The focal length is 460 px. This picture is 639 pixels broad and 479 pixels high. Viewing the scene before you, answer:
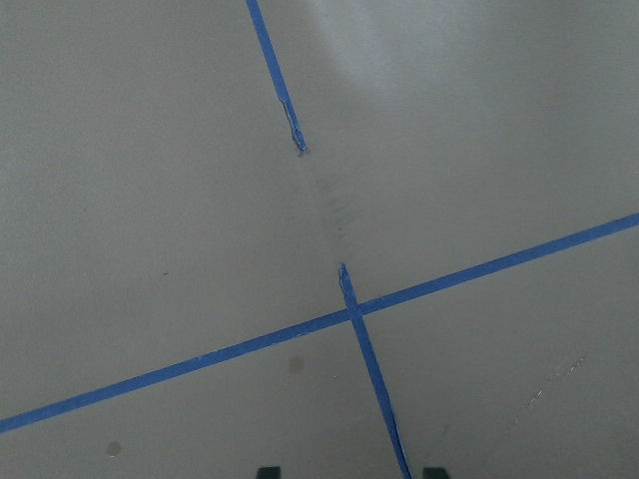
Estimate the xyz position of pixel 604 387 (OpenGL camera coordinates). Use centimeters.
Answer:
(22.9, -11.7, -37.2)

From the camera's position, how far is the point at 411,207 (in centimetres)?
40.1

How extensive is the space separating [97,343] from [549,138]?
16.80 inches

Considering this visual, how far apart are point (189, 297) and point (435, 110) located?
0.27 metres

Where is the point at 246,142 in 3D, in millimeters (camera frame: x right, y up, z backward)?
(-66, 89, -414)

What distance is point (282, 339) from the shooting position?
0.38 metres

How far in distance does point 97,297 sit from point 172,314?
0.216 feet

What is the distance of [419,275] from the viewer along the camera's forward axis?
1.283 feet

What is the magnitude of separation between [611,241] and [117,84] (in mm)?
458

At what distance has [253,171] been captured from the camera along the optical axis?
0.41 m

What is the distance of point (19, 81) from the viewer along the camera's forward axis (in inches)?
16.88

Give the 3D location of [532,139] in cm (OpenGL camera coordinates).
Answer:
(18.8, 9.1, -41.0)

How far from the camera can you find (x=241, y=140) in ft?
1.36

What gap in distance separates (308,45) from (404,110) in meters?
0.11

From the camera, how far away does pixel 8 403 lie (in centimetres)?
37.8

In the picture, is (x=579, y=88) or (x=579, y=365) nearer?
(x=579, y=365)

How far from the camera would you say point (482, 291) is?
0.39 meters

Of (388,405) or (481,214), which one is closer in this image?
(388,405)

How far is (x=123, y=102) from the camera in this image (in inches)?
16.66

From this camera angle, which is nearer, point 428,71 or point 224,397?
point 224,397

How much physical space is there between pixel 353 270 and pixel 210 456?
0.617 ft
